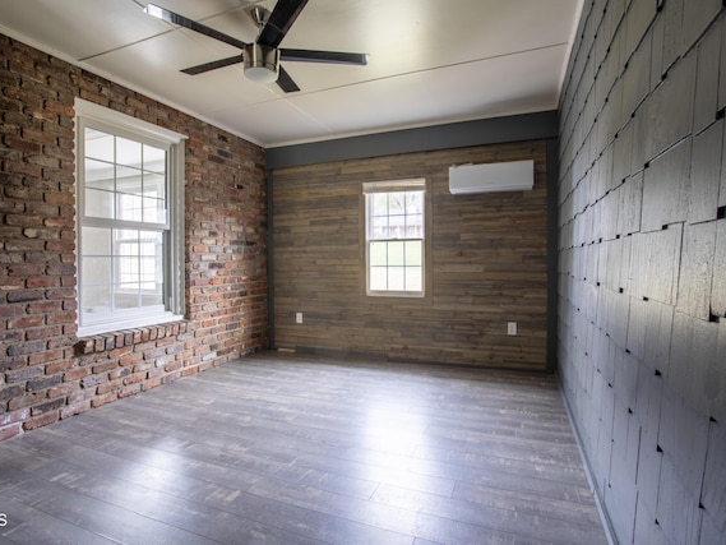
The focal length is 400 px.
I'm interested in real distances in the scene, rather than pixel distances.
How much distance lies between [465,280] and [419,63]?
216cm

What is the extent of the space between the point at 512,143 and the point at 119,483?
4131 mm

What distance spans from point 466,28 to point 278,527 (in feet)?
9.64

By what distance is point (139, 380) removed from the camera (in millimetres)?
3310

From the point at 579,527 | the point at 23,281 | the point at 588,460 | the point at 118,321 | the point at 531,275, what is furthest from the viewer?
the point at 531,275

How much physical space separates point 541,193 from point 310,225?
2.54 metres

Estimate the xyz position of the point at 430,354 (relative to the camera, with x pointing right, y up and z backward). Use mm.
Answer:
(728, -885, -4320)

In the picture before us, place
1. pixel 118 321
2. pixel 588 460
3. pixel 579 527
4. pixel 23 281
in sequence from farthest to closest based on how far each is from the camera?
1. pixel 118 321
2. pixel 23 281
3. pixel 588 460
4. pixel 579 527

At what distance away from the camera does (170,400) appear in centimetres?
315

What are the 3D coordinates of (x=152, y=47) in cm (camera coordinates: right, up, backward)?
(-145, 154, -266)

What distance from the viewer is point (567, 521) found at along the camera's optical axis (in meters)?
1.72

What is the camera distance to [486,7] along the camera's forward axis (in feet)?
7.62

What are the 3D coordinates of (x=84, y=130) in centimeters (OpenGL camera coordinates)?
(-216, 110, -299)

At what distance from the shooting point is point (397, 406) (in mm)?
3046

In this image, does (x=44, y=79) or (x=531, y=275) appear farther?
(x=531, y=275)

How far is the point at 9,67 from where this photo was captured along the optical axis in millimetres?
2435

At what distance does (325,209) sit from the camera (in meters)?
4.72

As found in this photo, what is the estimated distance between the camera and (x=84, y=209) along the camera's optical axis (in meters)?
2.97

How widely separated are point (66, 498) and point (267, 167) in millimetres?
3940

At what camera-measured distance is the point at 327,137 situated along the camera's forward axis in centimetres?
462

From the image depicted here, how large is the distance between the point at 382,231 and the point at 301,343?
1.70m

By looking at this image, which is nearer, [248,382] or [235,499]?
[235,499]

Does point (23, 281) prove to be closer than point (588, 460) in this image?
No
